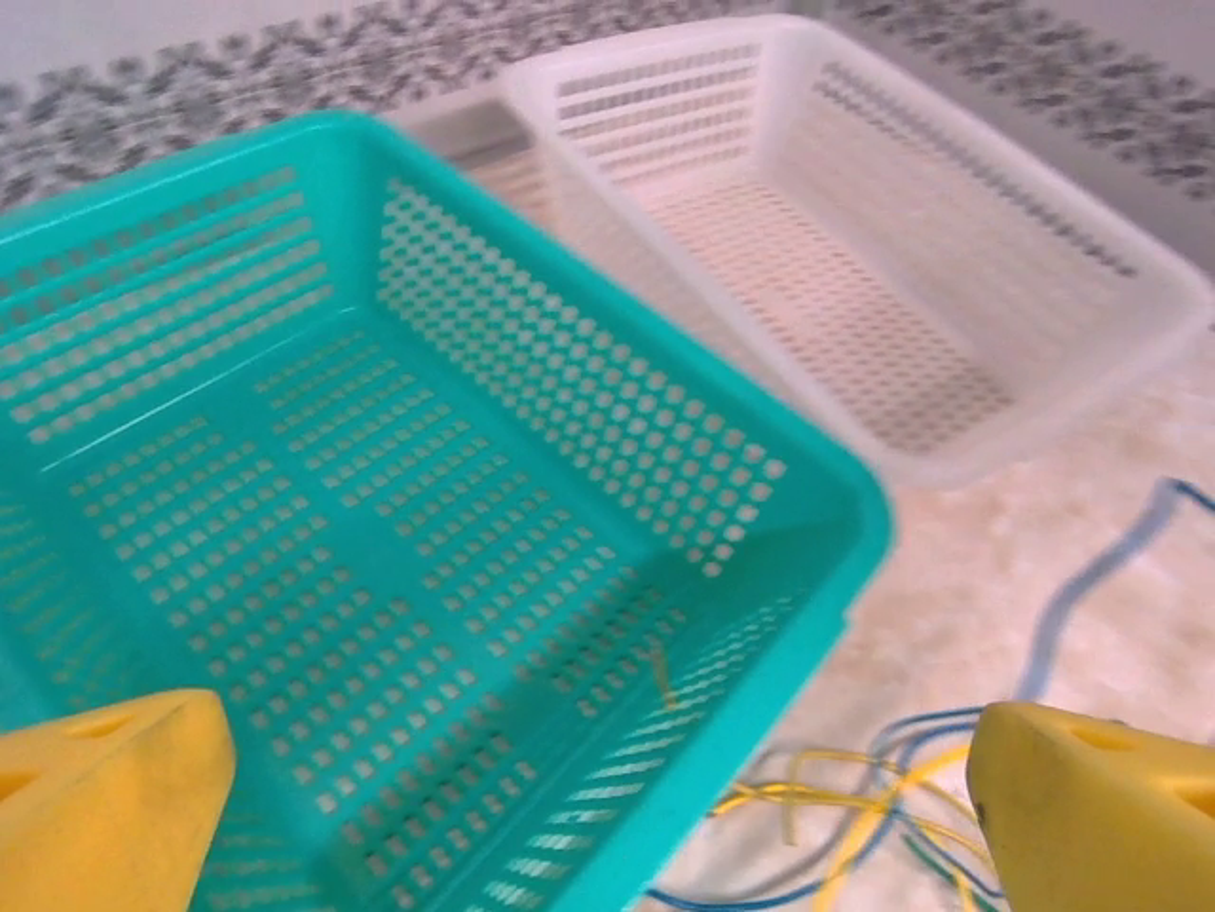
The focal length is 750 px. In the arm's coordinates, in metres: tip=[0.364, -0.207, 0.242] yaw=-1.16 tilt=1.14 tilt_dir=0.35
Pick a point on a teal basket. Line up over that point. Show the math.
Teal basket: at (475, 494)
Going straight down, the gripper lands: below the image
Error right in the image ≈ -0.035 m
Error up in the image ≈ 0.192 m
Image right, in the arm's axes = (cos(yaw), sin(yaw)) = (cos(-1.16), sin(-1.16)) = (0.399, -0.917)
Image up, in the arm's axes = (-sin(yaw), cos(yaw)) = (0.917, 0.399)
Move = error right × image right + error up × image up = -0.035 × (0.399, -0.917) + 0.192 × (0.917, 0.399) = (0.162, 0.109) m
New position = tip + move = (0.364, -0.207) + (0.162, 0.109) = (0.526, -0.098) m
Distance to move = √(0.162² + 0.109²) = 0.195 m
Already lined up (within 0.02 m)? 0.195 ≥ 0.02, so no
